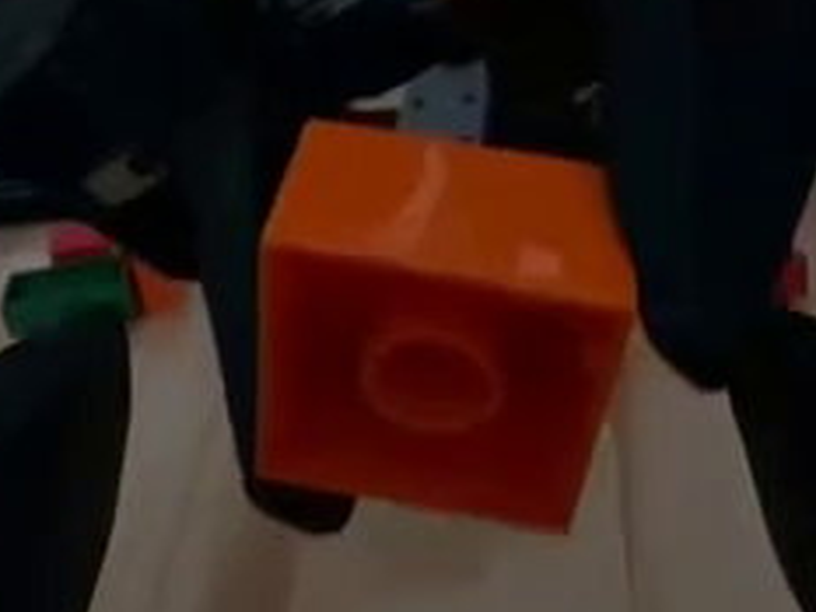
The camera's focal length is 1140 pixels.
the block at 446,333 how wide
Roughly 31 mm

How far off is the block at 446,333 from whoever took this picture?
Roughly 95 mm

